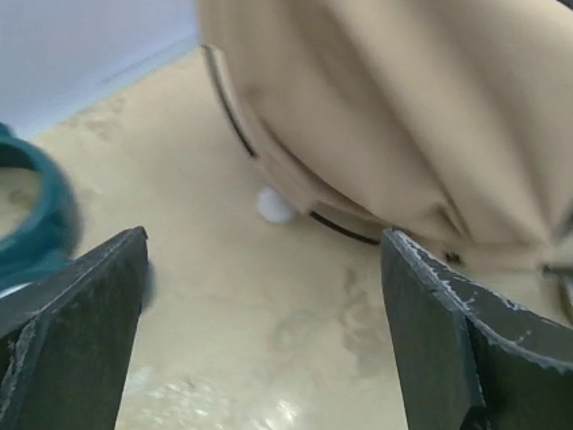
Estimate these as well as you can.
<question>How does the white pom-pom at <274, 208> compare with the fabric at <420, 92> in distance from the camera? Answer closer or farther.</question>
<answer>Farther</answer>
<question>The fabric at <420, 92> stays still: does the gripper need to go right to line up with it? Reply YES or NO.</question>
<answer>YES</answer>
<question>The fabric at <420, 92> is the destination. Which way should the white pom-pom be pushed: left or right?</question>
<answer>Right</answer>
